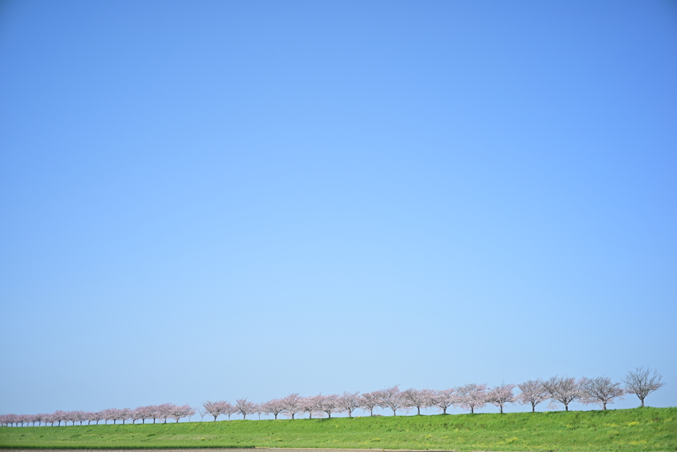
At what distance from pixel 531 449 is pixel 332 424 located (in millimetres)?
40714

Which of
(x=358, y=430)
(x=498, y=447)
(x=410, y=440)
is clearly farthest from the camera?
(x=358, y=430)

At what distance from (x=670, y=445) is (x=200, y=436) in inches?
2265

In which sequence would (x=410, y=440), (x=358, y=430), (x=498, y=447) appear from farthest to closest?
(x=358, y=430), (x=410, y=440), (x=498, y=447)

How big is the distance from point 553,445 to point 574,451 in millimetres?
5938

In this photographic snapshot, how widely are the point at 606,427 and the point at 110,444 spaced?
55.3 m

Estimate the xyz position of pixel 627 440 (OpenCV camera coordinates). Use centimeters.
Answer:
(2643, 1960, 4822)

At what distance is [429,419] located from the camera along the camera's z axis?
73.9m

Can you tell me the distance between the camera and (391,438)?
59906 millimetres

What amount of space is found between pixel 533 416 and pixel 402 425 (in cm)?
1712

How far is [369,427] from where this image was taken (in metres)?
73.9

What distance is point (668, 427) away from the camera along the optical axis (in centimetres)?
5059

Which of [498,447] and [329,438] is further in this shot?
[329,438]

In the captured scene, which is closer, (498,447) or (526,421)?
(498,447)

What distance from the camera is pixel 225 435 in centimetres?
7400

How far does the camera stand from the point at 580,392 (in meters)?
73.7

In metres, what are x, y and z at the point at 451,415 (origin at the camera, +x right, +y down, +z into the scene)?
(15.90, 26.81, 74.44)

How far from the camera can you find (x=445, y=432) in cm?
6312

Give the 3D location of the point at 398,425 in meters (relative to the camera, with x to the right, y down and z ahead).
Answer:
(8.35, 27.50, 72.81)

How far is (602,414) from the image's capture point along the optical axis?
200ft

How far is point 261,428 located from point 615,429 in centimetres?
4887

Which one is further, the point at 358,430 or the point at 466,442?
the point at 358,430

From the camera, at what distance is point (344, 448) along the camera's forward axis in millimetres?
51000
